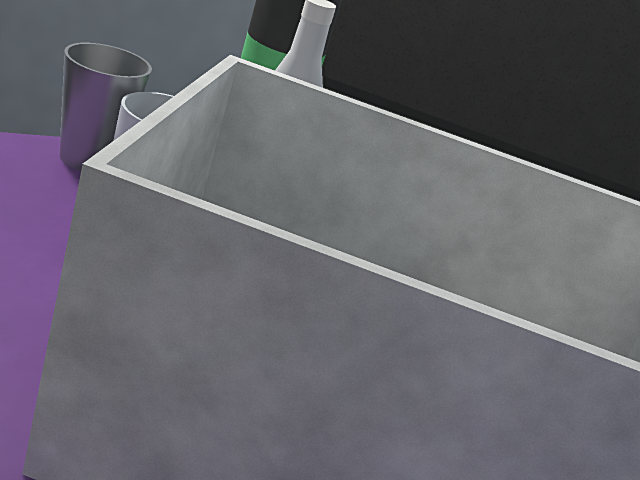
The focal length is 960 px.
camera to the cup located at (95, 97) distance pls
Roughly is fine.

about 94 centimetres

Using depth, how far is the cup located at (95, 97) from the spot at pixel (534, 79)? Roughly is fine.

about 327 centimetres

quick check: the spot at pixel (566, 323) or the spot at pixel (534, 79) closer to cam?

the spot at pixel (566, 323)

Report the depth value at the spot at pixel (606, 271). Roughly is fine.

about 73 centimetres

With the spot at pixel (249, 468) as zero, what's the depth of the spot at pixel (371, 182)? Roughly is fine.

about 18 centimetres

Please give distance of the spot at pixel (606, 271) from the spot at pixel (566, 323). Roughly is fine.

about 5 centimetres

